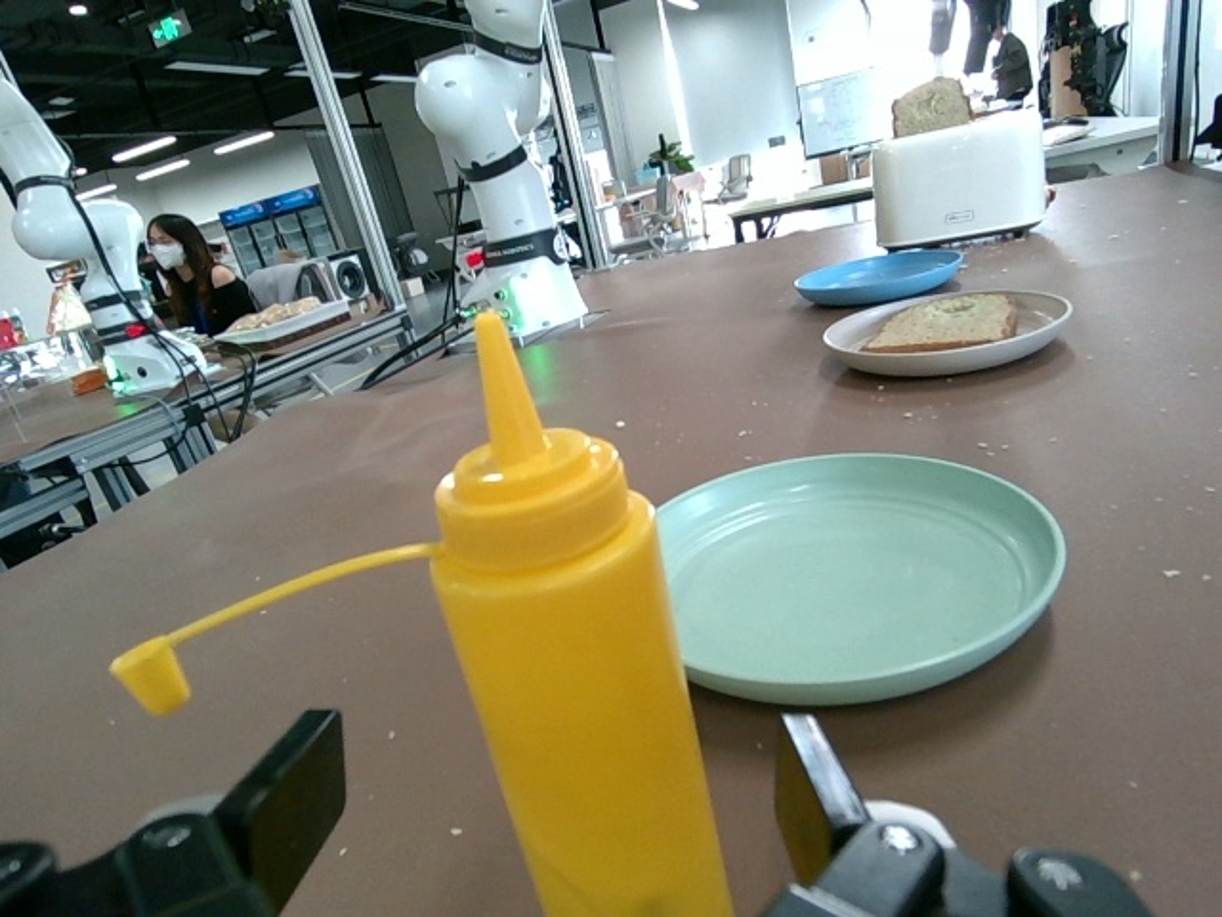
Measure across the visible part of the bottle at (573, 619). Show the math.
Actual span: about 4.3 cm
Endpoints: (455, 643), (666, 601)
Apparent span = sqrt((666 - 455)^2 + (643 - 601)^2) = 215 px
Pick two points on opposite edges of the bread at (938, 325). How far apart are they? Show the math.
Actual span: about 11.5 cm
Endpoints: (873, 337), (1014, 312)
Apparent span = sqrt((1014 - 873)^2 + (337 - 312)^2) = 143 px
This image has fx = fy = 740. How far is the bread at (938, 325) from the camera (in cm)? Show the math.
Depth = focal length * actual span / apparent span = 740 * 11.5 / 143 = 59.5 cm
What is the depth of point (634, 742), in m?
0.15
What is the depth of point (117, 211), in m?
1.49
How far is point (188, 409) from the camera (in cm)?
147.1
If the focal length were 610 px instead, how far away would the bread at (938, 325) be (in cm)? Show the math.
Depth = focal length * actual span / apparent span = 610 * 11.5 / 143 = 49.1 cm
